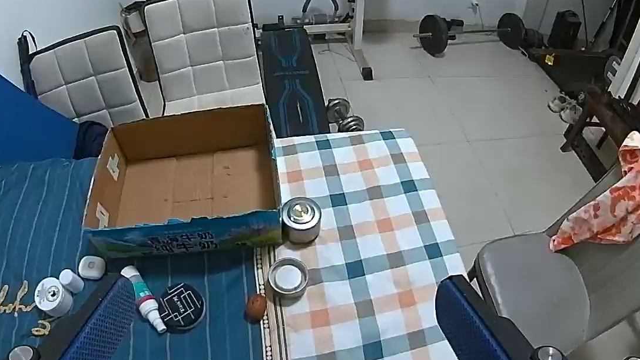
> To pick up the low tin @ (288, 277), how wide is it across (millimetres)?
66 mm
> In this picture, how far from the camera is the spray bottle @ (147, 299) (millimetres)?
546 mm
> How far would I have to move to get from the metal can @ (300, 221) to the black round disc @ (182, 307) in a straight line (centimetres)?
24.3 cm
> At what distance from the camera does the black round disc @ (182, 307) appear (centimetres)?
53.6 cm
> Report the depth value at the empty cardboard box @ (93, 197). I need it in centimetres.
59.2 cm
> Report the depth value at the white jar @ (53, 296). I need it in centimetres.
53.4 cm
